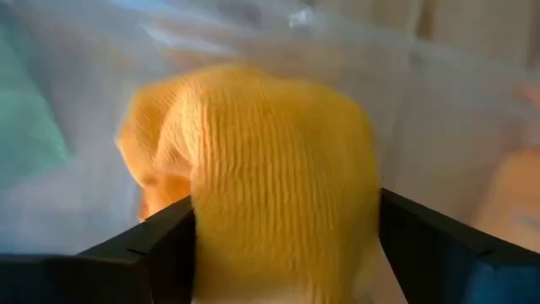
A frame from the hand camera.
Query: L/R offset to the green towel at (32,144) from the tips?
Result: Left 218 millimeters
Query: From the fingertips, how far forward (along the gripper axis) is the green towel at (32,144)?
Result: Approx. 126 millimeters
